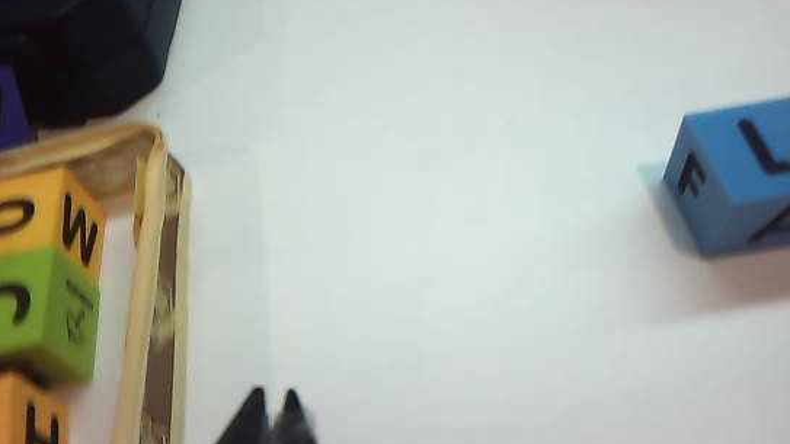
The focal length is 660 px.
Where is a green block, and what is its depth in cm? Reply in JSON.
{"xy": [22, 309], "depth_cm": 29.5}
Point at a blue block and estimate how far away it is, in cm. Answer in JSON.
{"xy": [726, 176], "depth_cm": 27.2}
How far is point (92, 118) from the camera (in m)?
0.436
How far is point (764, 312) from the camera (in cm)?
28.4
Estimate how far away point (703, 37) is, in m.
0.386
